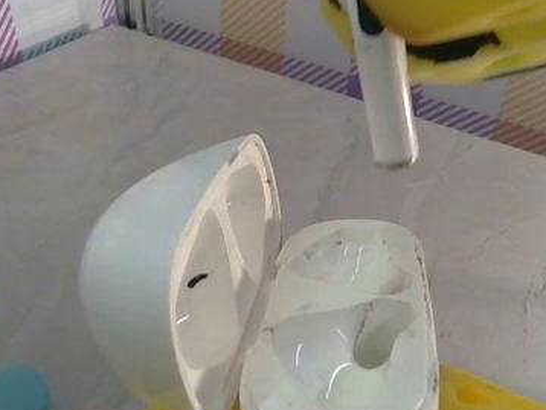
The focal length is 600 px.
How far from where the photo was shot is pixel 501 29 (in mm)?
78

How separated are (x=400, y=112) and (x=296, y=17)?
0.653 m

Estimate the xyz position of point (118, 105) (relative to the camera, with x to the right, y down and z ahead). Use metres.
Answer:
(-0.141, -0.092, 0.570)

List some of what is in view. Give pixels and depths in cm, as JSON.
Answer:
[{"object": "earbud", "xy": [388, 101], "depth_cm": 6.7}]

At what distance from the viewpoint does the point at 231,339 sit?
0.219 ft

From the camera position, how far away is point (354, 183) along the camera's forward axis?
49.2 cm

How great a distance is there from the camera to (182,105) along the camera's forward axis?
57.7 cm

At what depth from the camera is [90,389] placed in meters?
0.332

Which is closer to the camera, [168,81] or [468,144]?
[468,144]

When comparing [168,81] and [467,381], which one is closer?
[467,381]

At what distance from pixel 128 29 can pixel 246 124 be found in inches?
9.78

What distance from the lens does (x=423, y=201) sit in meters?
0.477

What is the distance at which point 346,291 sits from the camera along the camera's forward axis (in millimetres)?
74

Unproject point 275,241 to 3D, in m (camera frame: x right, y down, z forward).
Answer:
(0.001, 0.005, 0.089)

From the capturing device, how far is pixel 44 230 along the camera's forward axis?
0.429m

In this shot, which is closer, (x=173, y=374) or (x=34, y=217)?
(x=173, y=374)

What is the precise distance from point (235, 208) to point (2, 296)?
34.4 centimetres

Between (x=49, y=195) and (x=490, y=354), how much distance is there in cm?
32.8
